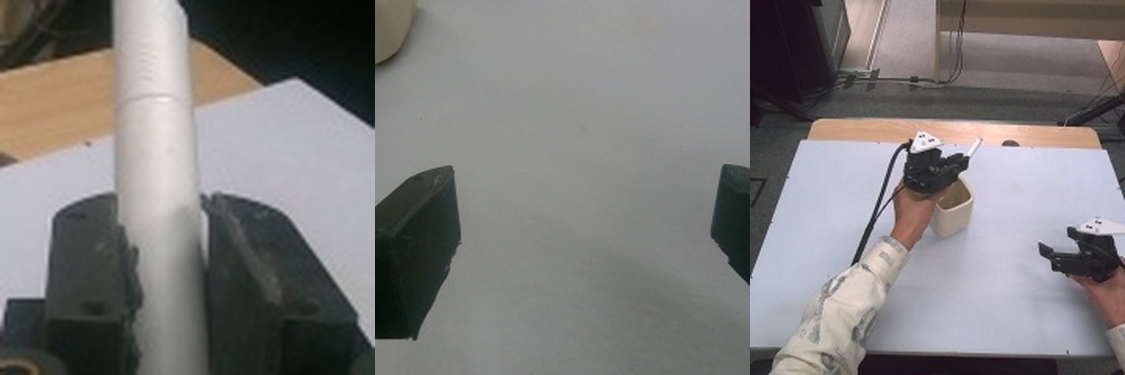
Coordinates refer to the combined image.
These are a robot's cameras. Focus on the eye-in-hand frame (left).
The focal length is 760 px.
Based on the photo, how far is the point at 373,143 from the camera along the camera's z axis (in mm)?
503

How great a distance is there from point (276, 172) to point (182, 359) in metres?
0.351

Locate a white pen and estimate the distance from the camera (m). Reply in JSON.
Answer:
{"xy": [157, 251], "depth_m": 0.116}

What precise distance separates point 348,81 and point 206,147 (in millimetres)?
798

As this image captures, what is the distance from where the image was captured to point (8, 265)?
1.052 ft

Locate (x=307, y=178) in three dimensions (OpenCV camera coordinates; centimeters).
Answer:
(6.7, -0.4, 45.1)

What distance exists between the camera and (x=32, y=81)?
48.6 cm

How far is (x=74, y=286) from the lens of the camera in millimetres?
85

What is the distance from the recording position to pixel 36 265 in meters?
0.326

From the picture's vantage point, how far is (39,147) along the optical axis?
0.431 m

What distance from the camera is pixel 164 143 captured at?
13.6 centimetres

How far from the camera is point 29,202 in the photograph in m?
0.358

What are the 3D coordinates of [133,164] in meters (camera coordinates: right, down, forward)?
(-0.010, -0.004, 0.134)

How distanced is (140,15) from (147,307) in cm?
7.9
